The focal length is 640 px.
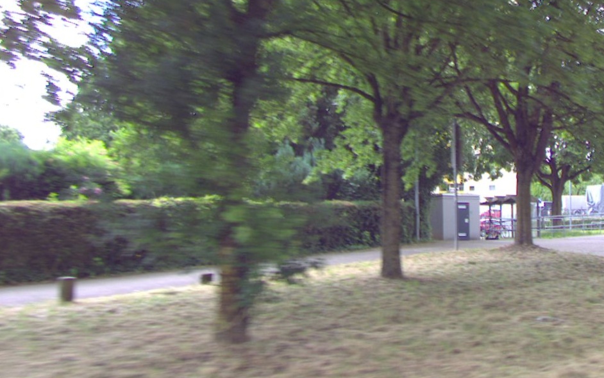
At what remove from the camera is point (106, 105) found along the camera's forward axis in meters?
4.66

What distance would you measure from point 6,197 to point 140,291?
5.18m

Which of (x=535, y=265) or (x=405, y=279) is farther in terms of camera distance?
(x=535, y=265)

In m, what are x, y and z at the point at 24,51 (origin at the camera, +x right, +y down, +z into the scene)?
(-3.91, -1.89, 9.32)

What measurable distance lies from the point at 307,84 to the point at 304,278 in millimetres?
3949

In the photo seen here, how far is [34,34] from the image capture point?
8899 mm

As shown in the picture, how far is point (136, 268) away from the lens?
13.9m

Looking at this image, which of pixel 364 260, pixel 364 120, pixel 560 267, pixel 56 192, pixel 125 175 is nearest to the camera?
pixel 125 175

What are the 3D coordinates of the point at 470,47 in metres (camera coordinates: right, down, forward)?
(1.63, -1.31, 5.99)

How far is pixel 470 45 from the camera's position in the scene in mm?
6000

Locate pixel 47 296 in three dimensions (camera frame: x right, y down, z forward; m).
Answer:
(-3.42, 1.39, 8.92)

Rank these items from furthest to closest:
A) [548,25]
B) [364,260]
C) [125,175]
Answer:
[364,260]
[125,175]
[548,25]

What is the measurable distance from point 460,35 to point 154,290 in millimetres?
6022

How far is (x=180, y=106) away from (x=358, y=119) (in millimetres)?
8290

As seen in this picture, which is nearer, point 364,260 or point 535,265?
point 535,265

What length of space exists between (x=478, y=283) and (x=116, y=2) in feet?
20.3

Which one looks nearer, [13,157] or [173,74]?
[173,74]

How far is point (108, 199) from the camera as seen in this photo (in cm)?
533

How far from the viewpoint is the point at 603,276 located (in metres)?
9.06

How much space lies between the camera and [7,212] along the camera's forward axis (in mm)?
12298

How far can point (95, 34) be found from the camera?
14.0 feet

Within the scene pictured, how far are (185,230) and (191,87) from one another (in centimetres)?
114

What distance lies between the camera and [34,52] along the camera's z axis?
9877 mm
